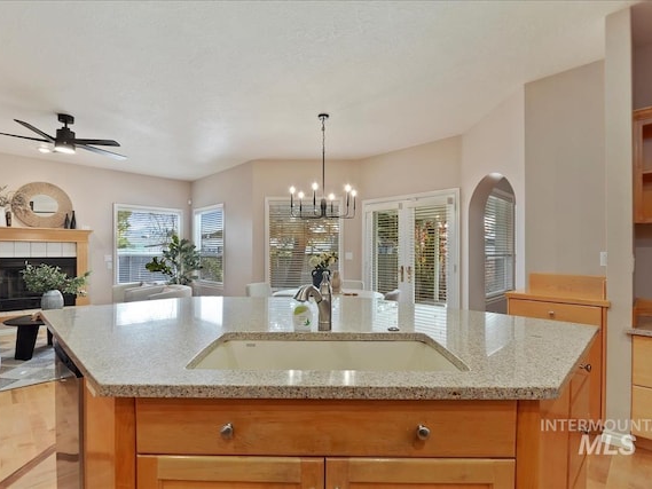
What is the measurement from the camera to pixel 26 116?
372 centimetres

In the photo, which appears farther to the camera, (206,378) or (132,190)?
(132,190)

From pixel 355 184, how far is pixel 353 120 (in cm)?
173

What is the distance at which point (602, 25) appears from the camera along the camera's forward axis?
238cm

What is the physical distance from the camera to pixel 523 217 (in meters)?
3.24

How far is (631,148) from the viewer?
2.28m

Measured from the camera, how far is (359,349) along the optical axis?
1.47 meters

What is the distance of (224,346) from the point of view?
1.42 metres

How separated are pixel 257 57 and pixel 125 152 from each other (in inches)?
139

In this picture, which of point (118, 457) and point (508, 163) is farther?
point (508, 163)

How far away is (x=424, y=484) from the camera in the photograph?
896mm

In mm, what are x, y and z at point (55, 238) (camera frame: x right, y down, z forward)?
(-4310, -92, 5542)

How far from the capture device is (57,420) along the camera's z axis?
1469 mm

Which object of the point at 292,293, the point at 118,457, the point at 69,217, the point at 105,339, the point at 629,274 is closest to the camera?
the point at 118,457

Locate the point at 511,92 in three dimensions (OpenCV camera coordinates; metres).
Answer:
(1.71, -1.41, 3.34)

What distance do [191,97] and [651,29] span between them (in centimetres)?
356

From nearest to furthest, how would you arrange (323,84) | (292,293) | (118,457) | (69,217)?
(118,457)
(323,84)
(292,293)
(69,217)

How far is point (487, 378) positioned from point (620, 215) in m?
2.06

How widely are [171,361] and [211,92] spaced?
2829mm

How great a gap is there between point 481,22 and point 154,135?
381cm

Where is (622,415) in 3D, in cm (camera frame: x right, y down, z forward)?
(186, 107, 229)

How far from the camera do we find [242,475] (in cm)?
89

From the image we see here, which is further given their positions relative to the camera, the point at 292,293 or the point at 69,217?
the point at 69,217
